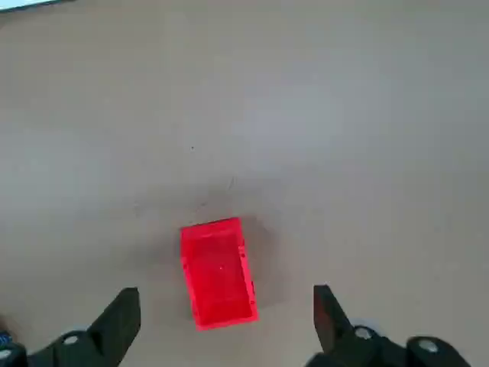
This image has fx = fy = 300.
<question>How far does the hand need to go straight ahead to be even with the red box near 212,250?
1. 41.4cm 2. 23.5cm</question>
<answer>1</answer>
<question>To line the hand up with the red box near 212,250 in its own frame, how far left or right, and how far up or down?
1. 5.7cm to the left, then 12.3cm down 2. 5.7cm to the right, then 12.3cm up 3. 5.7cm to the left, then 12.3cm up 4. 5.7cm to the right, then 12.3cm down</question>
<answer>1</answer>
